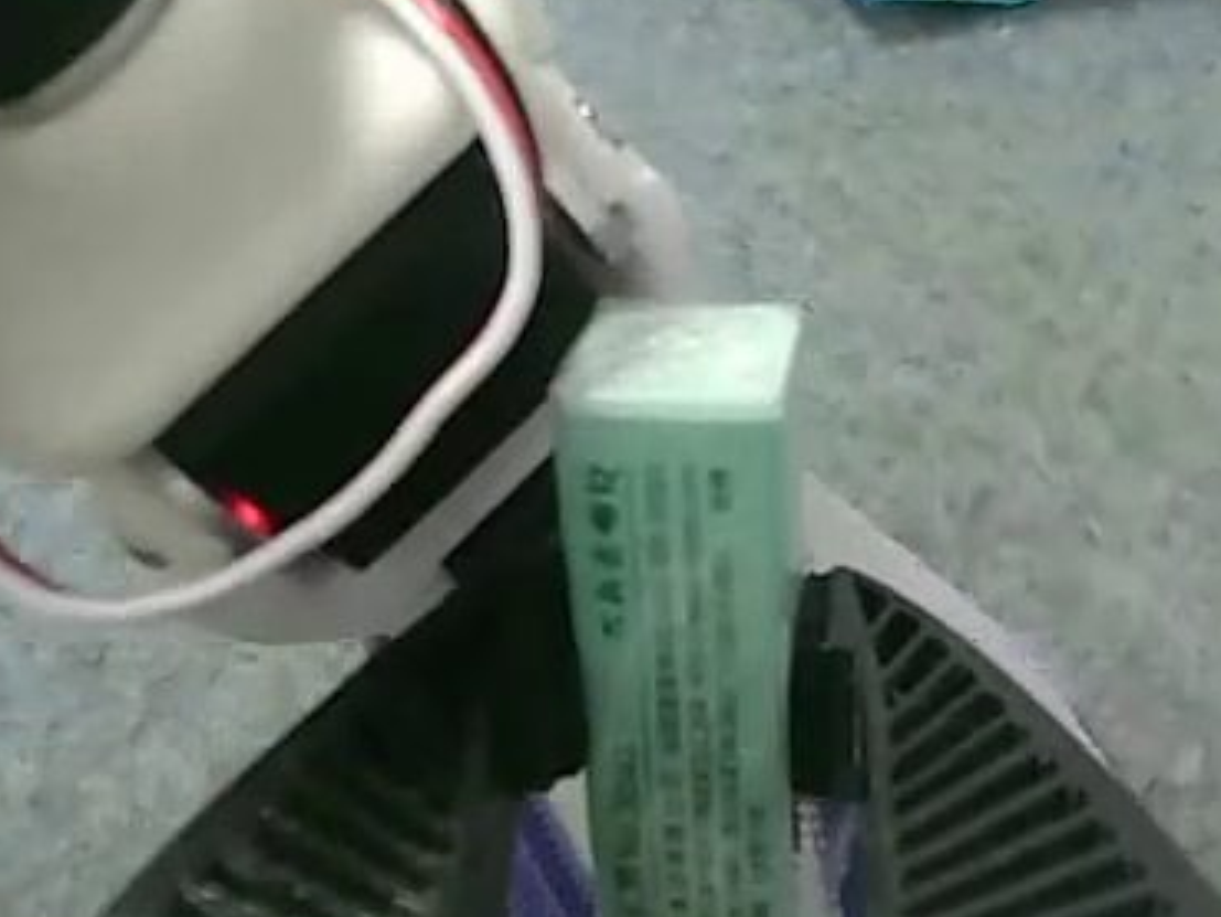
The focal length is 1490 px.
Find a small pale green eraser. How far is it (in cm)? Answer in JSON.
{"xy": [676, 471], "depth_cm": 10.3}
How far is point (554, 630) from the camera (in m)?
0.113
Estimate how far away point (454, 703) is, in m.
0.102
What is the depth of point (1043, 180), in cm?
46.4
